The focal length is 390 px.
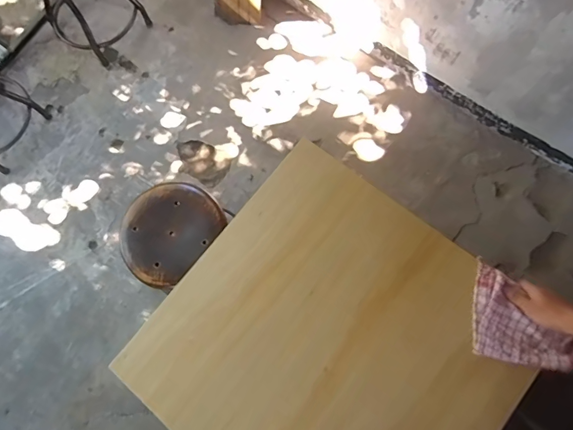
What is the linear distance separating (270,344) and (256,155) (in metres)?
0.755

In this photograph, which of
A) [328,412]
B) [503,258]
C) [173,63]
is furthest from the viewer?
[173,63]

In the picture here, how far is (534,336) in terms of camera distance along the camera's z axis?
0.705 meters

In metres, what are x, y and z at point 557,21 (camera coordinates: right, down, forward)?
(0.631, -0.453, 0.950)

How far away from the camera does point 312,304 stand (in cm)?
75.8

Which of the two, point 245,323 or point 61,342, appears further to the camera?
point 61,342

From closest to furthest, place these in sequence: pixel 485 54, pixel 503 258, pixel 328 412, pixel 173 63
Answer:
pixel 328 412 < pixel 485 54 < pixel 503 258 < pixel 173 63

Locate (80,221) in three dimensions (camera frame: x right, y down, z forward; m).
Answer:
(-0.702, 0.022, 1.280)

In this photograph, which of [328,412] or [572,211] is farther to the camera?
[572,211]

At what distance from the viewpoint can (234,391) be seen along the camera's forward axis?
2.302ft

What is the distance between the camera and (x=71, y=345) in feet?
3.815

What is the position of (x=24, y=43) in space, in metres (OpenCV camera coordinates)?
(-1.029, -0.673, 1.461)

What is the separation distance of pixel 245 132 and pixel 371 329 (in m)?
0.852

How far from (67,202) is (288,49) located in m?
0.956

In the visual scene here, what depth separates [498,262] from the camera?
1259mm

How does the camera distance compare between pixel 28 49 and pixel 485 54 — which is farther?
pixel 28 49

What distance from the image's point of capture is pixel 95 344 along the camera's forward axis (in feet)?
3.818

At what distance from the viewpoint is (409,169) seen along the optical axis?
1.326 meters

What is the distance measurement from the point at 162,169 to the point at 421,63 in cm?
93.3

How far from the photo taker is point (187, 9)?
1472 millimetres

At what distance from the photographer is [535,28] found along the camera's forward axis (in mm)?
988

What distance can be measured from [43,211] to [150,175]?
0.384 metres

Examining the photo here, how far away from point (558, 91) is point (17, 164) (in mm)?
1689
